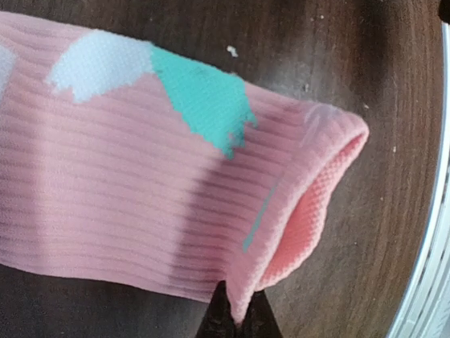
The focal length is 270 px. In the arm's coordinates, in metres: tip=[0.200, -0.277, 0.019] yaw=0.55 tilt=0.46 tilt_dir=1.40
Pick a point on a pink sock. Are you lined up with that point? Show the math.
Pink sock: pixel (131, 164)
Spot straight below the gripper: (227, 275)
Offset right in the picture ≈ -0.035 m
Offset up in the picture ≈ 0.050 m
Picture right, in the arm's axes = (cos(yaw), sin(yaw)) = (cos(0.55), sin(0.55)) = (0.853, 0.523)
Picture up, in the arm's axes = (-sin(yaw), cos(yaw)) = (-0.523, 0.853)
Move = offset right × picture right + offset up × picture up = -0.035 × (0.853, 0.523) + 0.050 × (-0.523, 0.853) = (-0.056, 0.024) m
Target = tip + move = (0.200, -0.277) + (-0.056, 0.024) = (0.144, -0.253) m
Distance to move = √((-0.056)² + 0.024²) = 0.061 m
Lined up (within 0.02 m)? 0.061 ≥ 0.02, so no
